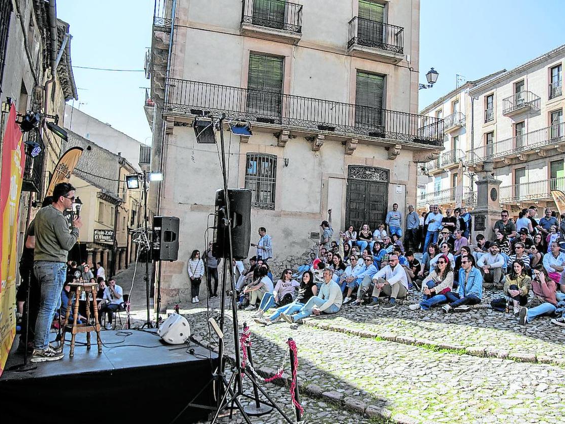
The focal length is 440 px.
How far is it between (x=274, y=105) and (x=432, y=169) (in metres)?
24.9

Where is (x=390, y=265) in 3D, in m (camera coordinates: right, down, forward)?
(2.68, 1.32, 11.02)

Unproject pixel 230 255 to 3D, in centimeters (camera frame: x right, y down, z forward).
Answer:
(-56, 47, 483)

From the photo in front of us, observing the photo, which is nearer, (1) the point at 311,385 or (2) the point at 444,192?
(1) the point at 311,385

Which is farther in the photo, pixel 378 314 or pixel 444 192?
pixel 444 192

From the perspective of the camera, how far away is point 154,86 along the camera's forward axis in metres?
18.2

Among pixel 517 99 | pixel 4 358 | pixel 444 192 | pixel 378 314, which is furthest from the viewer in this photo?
pixel 444 192

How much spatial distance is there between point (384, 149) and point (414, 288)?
7.00m

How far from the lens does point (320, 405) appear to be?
535cm

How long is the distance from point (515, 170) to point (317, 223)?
20.4 meters

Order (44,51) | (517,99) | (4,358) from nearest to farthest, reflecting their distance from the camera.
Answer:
(4,358), (44,51), (517,99)

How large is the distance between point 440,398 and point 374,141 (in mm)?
12754

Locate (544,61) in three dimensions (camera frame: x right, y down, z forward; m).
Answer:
(16.62, -9.54, 28.38)

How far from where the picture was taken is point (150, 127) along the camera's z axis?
26727 millimetres

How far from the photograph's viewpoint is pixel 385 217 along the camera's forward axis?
1715 cm

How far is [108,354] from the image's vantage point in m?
5.04

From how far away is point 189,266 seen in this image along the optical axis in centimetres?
1431

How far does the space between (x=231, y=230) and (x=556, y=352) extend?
16.4 ft

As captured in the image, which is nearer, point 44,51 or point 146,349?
point 146,349

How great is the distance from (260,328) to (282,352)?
2052 millimetres

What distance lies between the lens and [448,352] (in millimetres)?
6881

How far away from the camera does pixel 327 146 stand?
16590mm

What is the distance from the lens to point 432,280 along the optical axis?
10.3m
